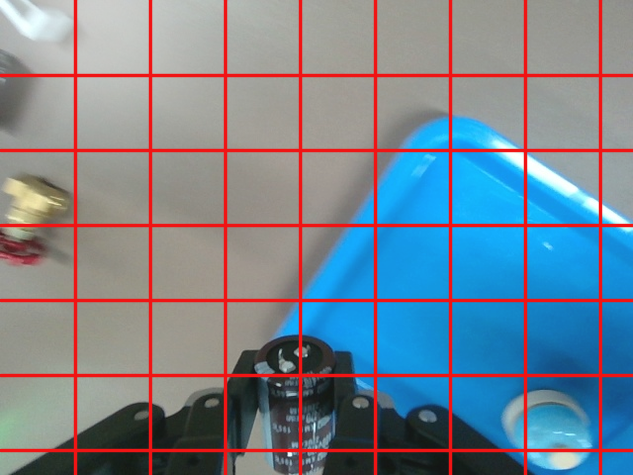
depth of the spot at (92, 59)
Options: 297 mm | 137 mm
297 mm
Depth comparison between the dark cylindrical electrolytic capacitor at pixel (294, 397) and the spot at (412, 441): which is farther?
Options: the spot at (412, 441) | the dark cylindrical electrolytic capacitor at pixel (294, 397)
the dark cylindrical electrolytic capacitor at pixel (294, 397)
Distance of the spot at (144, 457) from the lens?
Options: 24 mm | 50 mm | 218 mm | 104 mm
104 mm
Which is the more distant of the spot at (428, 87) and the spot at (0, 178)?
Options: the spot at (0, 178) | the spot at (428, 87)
the spot at (0, 178)
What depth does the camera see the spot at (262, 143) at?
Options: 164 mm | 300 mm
300 mm
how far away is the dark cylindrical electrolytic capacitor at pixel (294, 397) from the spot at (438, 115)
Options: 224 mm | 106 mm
224 mm
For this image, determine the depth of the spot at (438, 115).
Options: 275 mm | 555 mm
275 mm
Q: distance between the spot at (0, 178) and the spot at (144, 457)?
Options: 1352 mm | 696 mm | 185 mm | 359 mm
359 mm
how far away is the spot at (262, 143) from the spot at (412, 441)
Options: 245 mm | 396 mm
245 mm
